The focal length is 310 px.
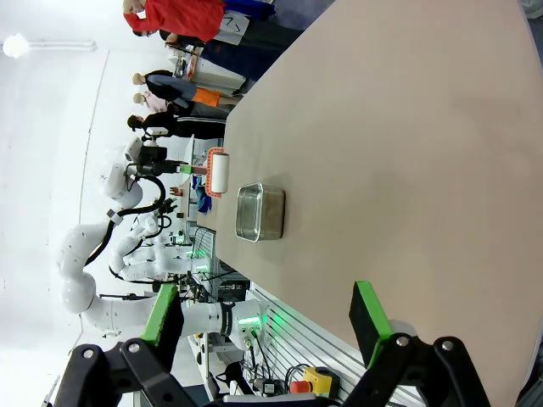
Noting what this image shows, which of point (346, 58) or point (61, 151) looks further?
point (61, 151)

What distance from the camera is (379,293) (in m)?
0.361

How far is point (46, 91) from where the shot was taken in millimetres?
4349

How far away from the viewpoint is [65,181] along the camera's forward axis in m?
4.666

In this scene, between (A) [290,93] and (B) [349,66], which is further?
(A) [290,93]

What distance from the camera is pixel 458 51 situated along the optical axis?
0.261 metres

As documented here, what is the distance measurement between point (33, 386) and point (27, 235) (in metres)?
2.708

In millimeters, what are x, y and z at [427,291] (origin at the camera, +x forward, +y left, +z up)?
(292, -164, -88)

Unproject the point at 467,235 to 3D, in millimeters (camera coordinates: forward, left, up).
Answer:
(254, -187, -26)

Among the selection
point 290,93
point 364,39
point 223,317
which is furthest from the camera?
point 223,317

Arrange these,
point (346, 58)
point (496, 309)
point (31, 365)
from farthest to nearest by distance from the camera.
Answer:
1. point (31, 365)
2. point (346, 58)
3. point (496, 309)

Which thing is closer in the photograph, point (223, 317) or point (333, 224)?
point (333, 224)

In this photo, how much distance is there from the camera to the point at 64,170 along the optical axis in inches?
182.95

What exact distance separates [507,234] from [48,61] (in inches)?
264.04

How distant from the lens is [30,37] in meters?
3.810

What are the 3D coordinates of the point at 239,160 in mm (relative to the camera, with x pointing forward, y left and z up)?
(1006, 109, 157)

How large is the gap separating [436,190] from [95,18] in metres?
5.876

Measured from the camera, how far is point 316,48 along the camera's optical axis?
1.854ft

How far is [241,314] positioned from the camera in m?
1.057

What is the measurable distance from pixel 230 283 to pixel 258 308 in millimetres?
1109

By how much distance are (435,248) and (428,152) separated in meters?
0.106

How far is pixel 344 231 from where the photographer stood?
0.443 m

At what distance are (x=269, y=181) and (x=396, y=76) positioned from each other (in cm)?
43.3
